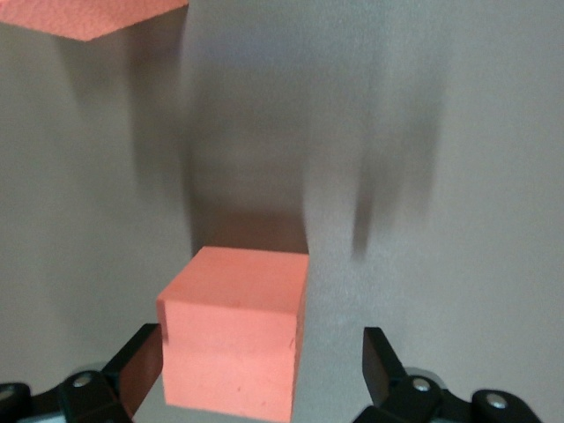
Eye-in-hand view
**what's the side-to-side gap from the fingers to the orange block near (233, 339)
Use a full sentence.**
Measured sideways from the fingers, the position of the orange block near (233, 339) is 1.1 cm left.

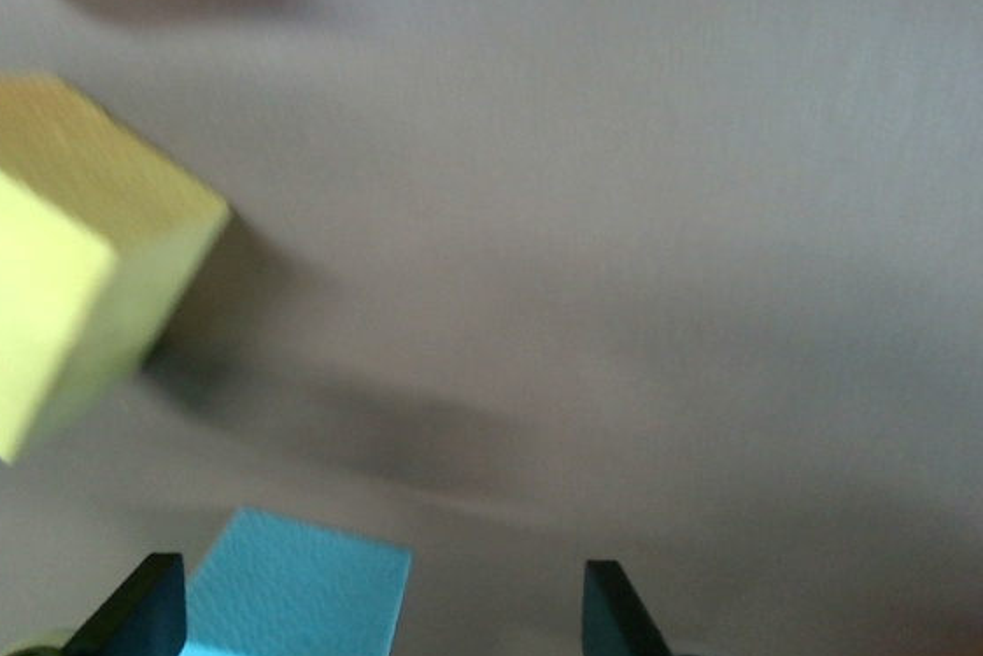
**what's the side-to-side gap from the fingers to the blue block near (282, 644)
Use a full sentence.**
Measured sideways from the fingers, the position of the blue block near (282, 644) is 2.6 cm left.

